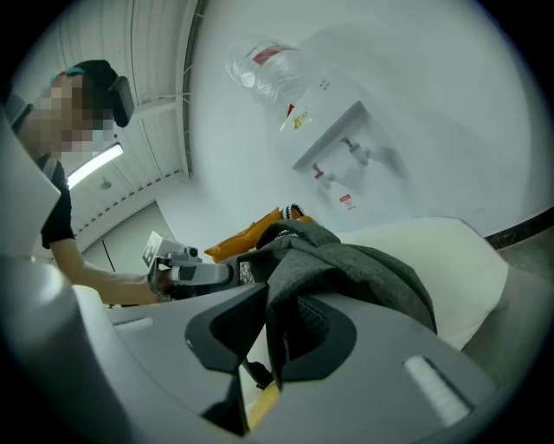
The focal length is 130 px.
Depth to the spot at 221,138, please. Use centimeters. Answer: 119.9
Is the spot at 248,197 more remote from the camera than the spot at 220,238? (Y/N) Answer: N
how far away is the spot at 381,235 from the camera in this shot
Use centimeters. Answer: 19.8
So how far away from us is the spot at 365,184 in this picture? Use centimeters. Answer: 27.5
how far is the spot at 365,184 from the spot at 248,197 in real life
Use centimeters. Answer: 121.9
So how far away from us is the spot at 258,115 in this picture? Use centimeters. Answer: 73.6
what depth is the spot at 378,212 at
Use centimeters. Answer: 28.0
